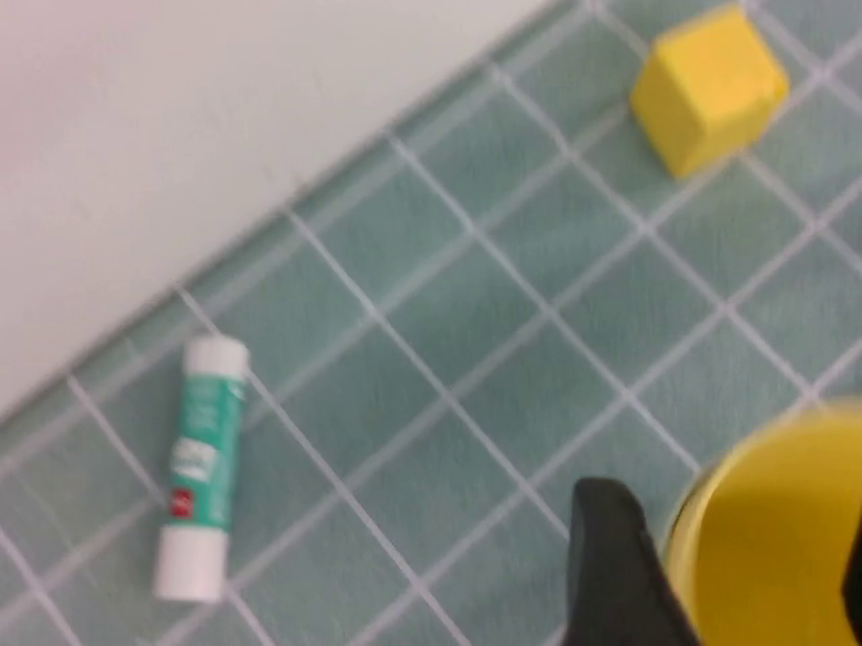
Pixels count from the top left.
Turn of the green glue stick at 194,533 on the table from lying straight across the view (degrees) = 88
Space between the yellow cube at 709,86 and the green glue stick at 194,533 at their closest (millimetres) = 171
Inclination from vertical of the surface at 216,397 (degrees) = 60
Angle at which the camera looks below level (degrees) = 72
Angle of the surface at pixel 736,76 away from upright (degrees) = 86
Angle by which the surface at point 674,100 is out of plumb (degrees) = 3
